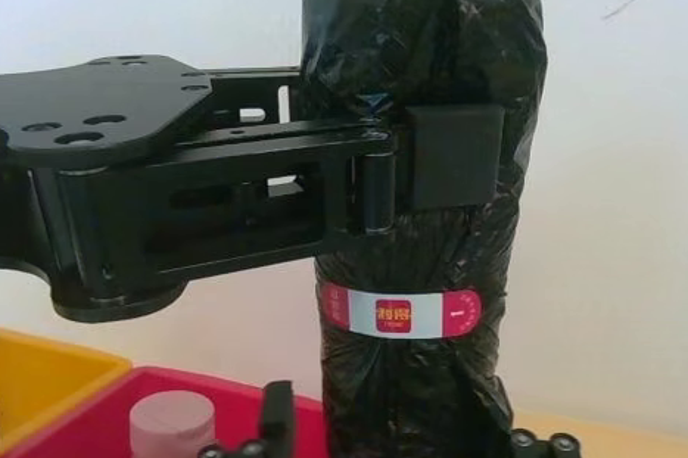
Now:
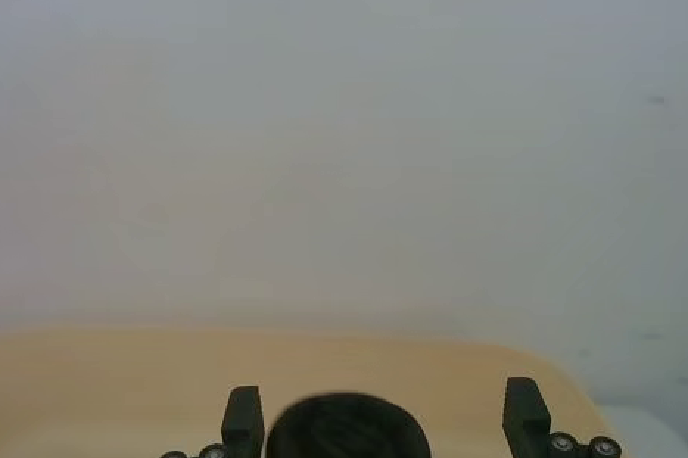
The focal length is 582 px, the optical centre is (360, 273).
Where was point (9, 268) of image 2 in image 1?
hidden
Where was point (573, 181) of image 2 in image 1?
out of view
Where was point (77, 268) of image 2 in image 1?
hidden
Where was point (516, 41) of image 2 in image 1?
out of view
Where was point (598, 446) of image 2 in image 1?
on the gripper
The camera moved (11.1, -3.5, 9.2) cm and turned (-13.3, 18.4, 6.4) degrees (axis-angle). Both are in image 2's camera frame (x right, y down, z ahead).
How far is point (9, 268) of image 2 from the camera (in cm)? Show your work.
Same point in image 1: hidden, so can't triangulate
Depth by eye ≈ 37.5 cm
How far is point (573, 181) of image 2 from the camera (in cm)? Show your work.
Same point in image 1: out of view, so can't triangulate
Depth by eye ≈ 36.0 cm
